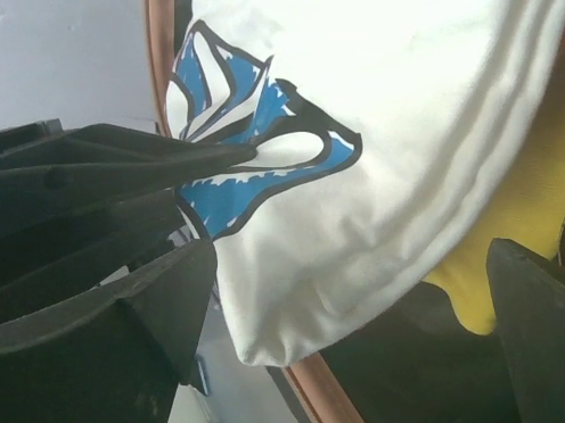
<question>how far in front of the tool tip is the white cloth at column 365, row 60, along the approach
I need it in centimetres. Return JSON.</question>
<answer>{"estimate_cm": 7.4}</answer>
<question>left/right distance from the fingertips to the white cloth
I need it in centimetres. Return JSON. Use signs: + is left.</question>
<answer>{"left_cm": -0.6}</answer>
